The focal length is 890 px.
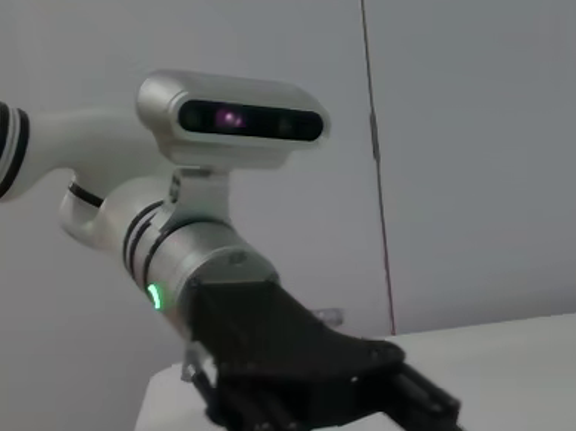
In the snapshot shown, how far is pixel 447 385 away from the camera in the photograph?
68.8cm

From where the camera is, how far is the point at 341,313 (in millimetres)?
817

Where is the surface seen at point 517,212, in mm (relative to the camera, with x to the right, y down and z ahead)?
(209, -3, 805)

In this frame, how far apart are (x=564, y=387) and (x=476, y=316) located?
16.8 cm

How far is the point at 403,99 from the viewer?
0.784 metres

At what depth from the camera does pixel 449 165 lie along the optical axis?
0.796 m

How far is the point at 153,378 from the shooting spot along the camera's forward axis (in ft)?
2.586

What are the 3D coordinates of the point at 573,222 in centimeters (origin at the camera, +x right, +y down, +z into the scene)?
(26.1, 0.7, 80.6)

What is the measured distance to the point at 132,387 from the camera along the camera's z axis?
838 millimetres

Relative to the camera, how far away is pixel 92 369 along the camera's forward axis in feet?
2.739

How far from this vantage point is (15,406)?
843 mm

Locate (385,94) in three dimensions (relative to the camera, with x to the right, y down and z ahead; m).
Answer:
(0.086, -0.107, 0.783)

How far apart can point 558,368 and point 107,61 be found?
453 millimetres

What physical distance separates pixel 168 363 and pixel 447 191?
0.300 meters

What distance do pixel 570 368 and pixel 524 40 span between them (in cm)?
28.4

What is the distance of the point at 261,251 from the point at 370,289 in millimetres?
107

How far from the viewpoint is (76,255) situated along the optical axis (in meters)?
0.813

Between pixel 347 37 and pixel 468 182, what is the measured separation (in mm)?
169
